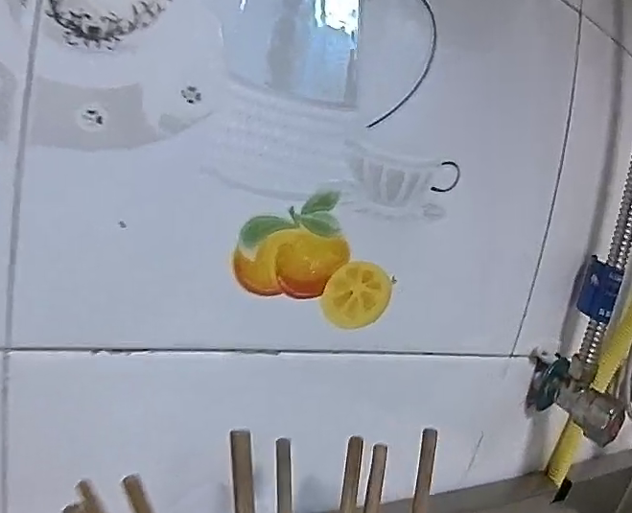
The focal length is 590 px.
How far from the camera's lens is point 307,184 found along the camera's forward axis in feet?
0.92

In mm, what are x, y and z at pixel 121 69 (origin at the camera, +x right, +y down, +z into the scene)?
(-73, -78, 222)

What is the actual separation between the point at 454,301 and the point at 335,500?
0.473 ft

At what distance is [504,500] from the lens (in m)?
0.43

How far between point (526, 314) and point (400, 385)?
11.8 centimetres

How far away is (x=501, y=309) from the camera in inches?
15.18

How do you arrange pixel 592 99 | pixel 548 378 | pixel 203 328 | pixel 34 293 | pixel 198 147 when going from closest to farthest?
1. pixel 34 293
2. pixel 198 147
3. pixel 203 328
4. pixel 592 99
5. pixel 548 378

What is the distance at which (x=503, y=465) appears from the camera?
447mm

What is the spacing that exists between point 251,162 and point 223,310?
70 mm

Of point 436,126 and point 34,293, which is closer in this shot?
point 34,293

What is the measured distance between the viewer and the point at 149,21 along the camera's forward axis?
22.3 centimetres

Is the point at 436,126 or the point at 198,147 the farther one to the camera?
the point at 436,126

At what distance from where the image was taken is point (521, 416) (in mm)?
439

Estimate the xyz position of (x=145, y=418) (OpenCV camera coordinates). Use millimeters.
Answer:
(-81, 77, 267)

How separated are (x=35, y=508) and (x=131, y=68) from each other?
213 millimetres

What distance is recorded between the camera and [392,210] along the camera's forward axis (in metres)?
0.31

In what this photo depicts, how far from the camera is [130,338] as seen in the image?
0.830 feet
